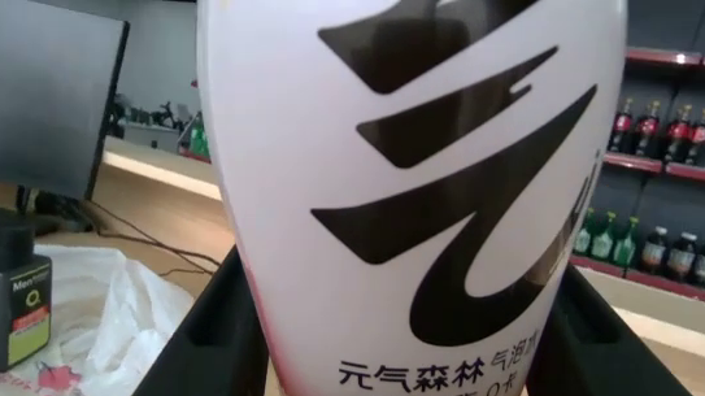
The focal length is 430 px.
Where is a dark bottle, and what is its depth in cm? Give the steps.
Location: (9, 279)
Edge pixels: (9, 225), (9, 368)
Apparent size = 368 - 225 = 143 px
Physical size ~ 13.4 cm
Depth = focal length * physical size / apparent size = 430 * 13.4 / 143 = 40.3 cm
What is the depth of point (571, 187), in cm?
6.4
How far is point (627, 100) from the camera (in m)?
1.75
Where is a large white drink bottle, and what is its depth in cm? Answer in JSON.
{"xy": [407, 114], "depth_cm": 5.2}
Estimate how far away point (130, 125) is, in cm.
293.8
